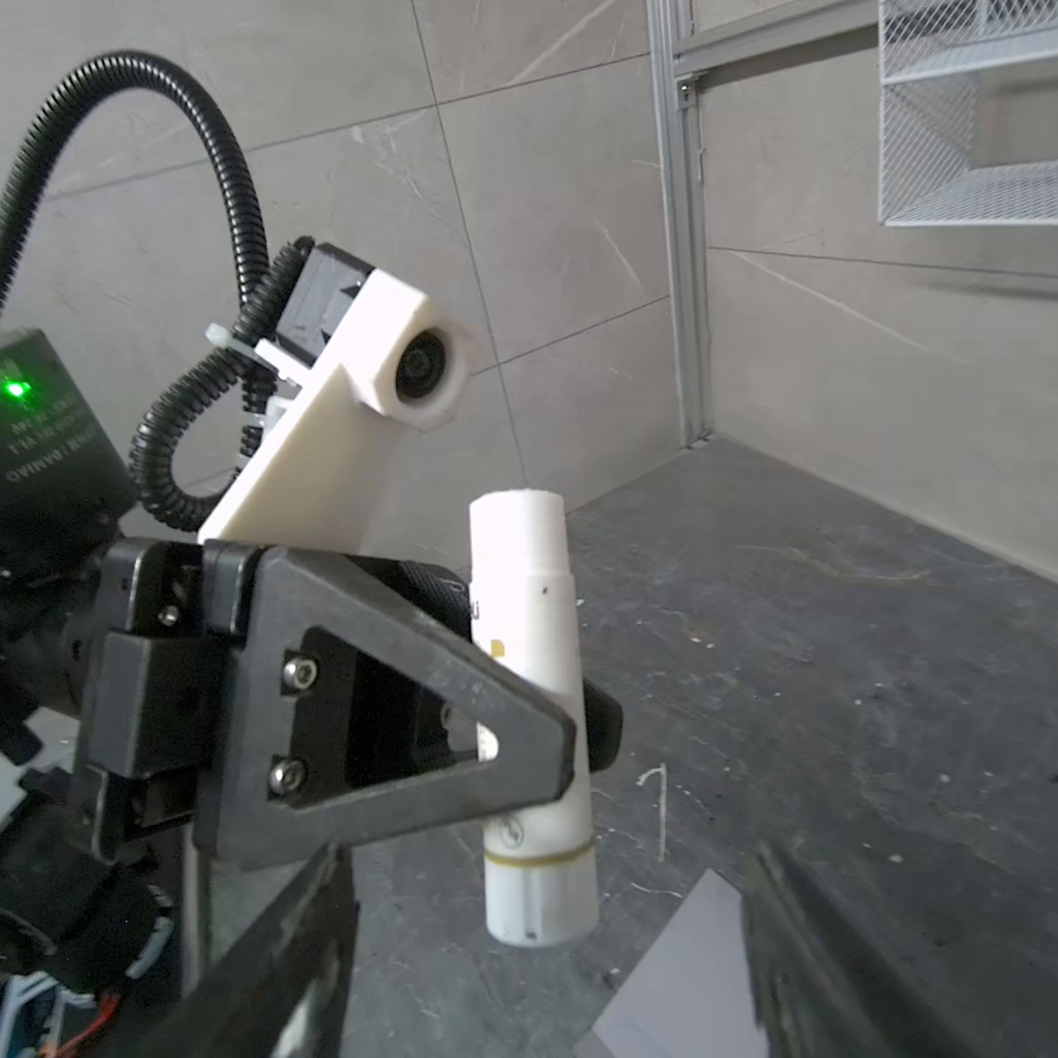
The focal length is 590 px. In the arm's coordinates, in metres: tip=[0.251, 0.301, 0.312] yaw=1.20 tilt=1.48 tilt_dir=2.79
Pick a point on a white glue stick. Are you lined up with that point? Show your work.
White glue stick: at (537, 622)
Spot straight below the gripper: below the picture
Error right in the picture ≈ 0.000 m
Error up in the picture ≈ 0.048 m
Picture right, in the arm's axes = (cos(yaw), sin(yaw)) = (cos(1.20), sin(1.20)) = (0.362, 0.932)
Picture up, in the arm's axes = (-sin(yaw), cos(yaw)) = (-0.932, 0.362)
Move = error right × picture right + error up × picture up = 0.000 × (0.362, 0.932) + 0.048 × (-0.932, 0.362) = (-0.045, 0.017) m
New position = tip + move = (0.251, 0.301) + (-0.045, 0.017) = (0.206, 0.318) m
Length of the move = √((-0.045)² + 0.017²) = 0.048 m
Lined up (within 0.02 m)? 0.048 ≥ 0.02, so no
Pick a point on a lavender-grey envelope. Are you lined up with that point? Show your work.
Lavender-grey envelope: at (688, 989)
Spot straight below the gripper: below the picture
Error right in the picture ≈ 0.036 m
Error up in the picture ≈ 0.101 m
Picture right, in the arm's axes = (cos(yaw), sin(yaw)) = (cos(1.20), sin(1.20)) = (0.362, 0.932)
Picture up, in the arm's axes = (-sin(yaw), cos(yaw)) = (-0.932, 0.362)
Move = error right × picture right + error up × picture up = 0.036 × (0.362, 0.932) + 0.101 × (-0.932, 0.362) = (-0.081, 0.070) m
New position = tip + move = (0.251, 0.301) + (-0.081, 0.070) = (0.170, 0.371) m
Length of the move = √((-0.081)² + 0.070²) = 0.107 m
Lined up (within 0.02 m)? 0.107 ≥ 0.02, so no
